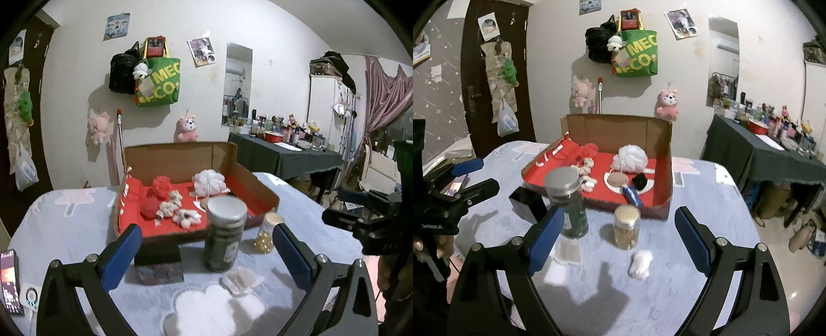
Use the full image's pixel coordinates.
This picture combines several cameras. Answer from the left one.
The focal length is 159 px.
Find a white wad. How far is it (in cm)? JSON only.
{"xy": [241, 280], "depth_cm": 21.3}
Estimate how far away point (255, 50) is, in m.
1.168
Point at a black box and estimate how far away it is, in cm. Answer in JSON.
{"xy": [157, 261], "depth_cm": 18.8}
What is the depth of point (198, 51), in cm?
103.8
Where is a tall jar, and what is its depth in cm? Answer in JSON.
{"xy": [224, 232], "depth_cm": 20.3}
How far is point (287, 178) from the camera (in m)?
1.023
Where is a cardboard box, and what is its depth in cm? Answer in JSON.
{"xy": [180, 157], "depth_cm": 49.4}
